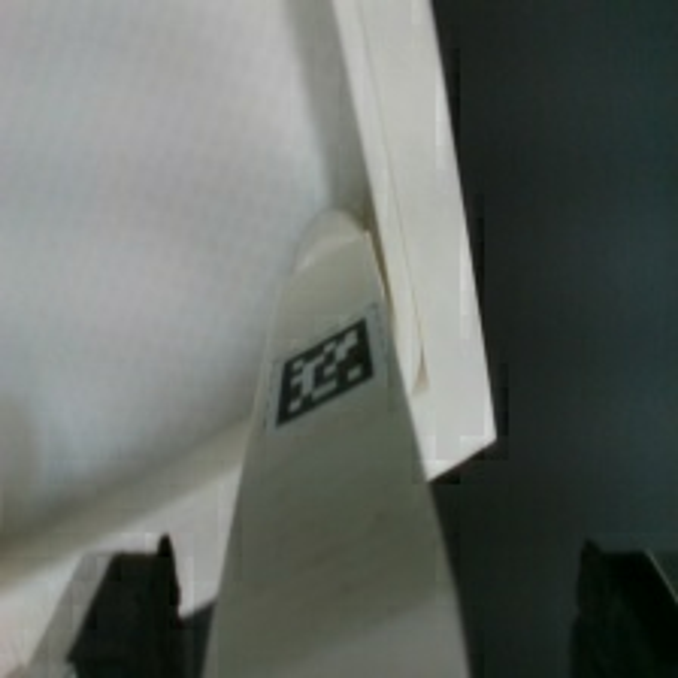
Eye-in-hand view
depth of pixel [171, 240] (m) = 0.183
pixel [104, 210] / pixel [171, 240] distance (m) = 0.025
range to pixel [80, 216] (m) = 0.180
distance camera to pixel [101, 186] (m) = 0.178
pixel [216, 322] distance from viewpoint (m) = 0.190
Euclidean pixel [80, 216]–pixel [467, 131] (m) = 0.147
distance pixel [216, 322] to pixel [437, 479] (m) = 0.102
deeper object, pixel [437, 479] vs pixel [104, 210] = pixel [437, 479]
